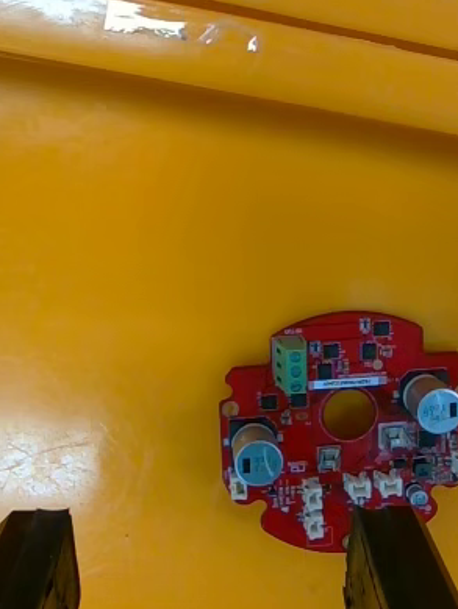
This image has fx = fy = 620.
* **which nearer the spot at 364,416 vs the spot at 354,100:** The spot at 354,100.
